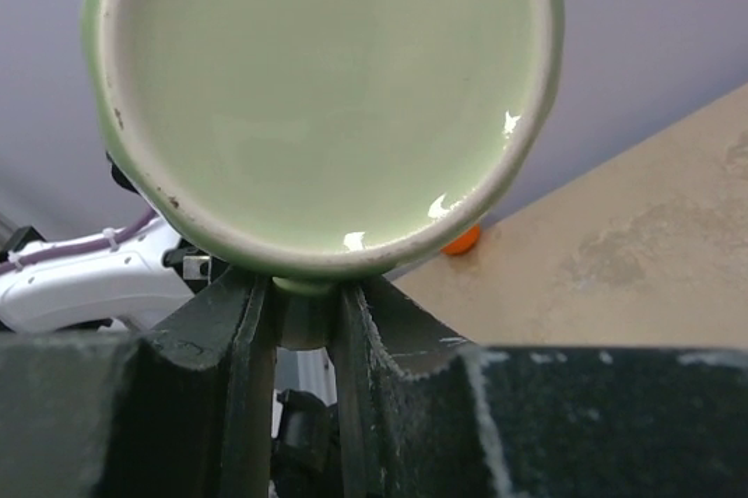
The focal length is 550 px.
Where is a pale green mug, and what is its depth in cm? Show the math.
Position in the image: (323, 14)
Edge pixels: (87, 54), (559, 54)
Apparent span = 559 − 87 = 472 px
Real span ≈ 7.1 cm
Depth = focal length × real span / apparent span = 550 × 7.1 / 472 = 8.3 cm
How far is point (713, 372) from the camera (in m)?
0.033
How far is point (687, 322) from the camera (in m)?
0.527
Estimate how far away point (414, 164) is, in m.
0.089
